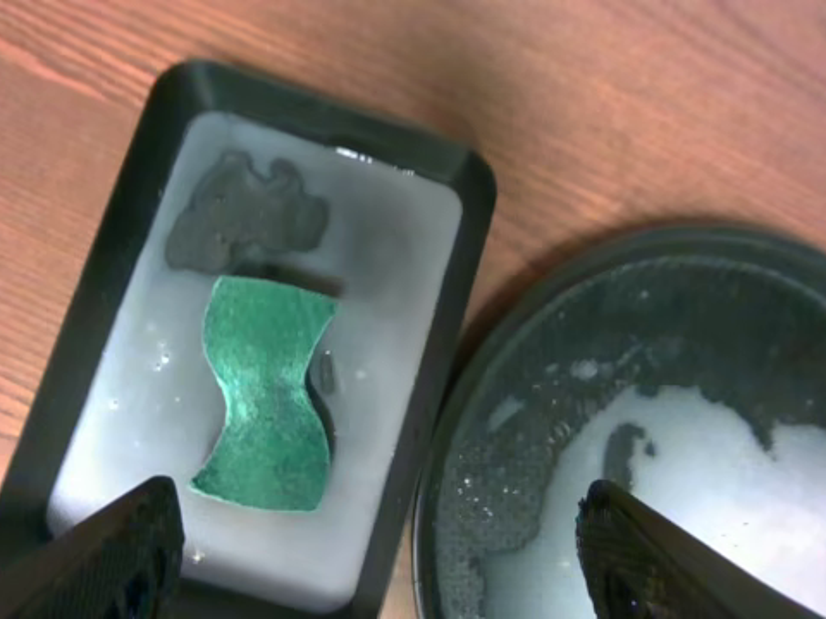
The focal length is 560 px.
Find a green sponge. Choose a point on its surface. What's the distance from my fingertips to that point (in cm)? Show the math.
Where the fingertips would meet: at (374, 508), depth: about 9.5 cm
Green sponge: at (267, 318), depth: about 28.4 cm
Ahead = object depth - fingertip depth = 28.4 - 9.5 = 18.9 cm
Right of the fingertips: about -5.6 cm
Down from the fingertips: about -3.0 cm
Distance = sqrt(ahead^2 + right^2 + down^2) = sqrt(18.9^2 + (-5.6)^2 + (-3.0)^2) = 19.9 cm
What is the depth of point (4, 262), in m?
0.303
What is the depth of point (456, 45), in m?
0.345
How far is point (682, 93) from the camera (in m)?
0.358
